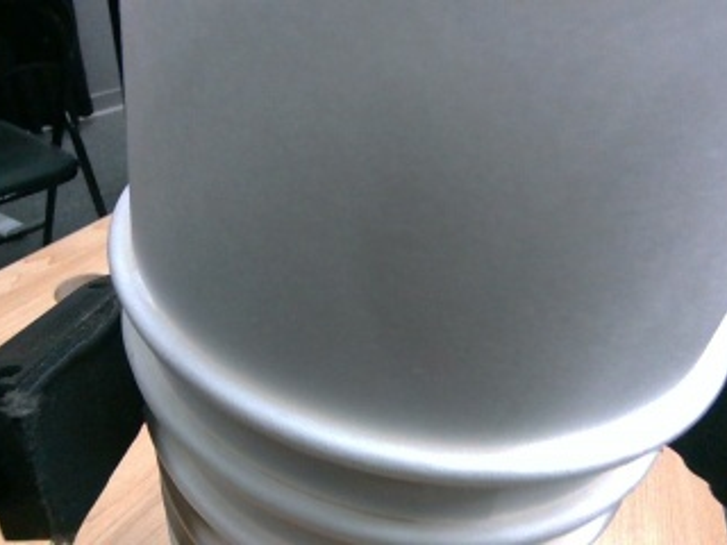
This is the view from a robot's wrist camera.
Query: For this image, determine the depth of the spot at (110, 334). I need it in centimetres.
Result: 7.1 cm
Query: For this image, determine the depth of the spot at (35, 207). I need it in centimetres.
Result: 164.3 cm
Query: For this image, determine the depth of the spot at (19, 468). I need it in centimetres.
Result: 5.9 cm
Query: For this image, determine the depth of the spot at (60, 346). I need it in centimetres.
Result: 6.5 cm
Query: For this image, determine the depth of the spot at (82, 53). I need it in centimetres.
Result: 229.4 cm
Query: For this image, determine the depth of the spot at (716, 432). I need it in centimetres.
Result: 7.5 cm
